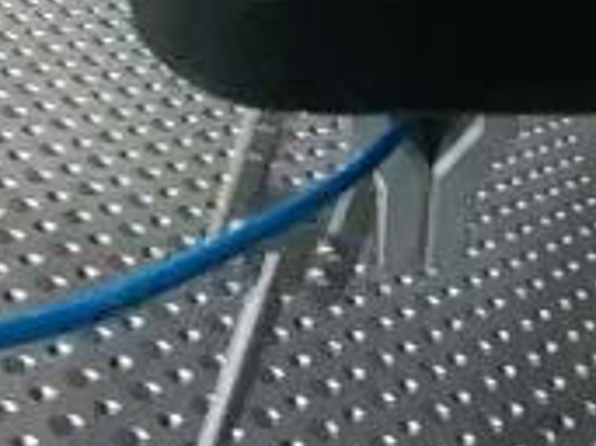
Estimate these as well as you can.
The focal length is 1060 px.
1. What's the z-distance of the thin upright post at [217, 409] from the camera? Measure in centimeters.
Depth: 25.8 centimeters.
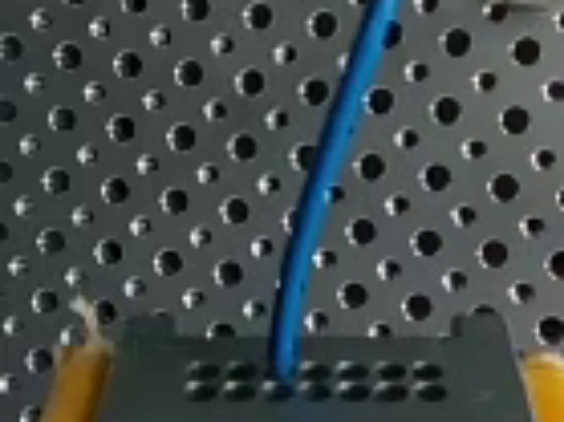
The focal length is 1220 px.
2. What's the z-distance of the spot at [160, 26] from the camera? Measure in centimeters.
Depth: 37.6 centimeters.
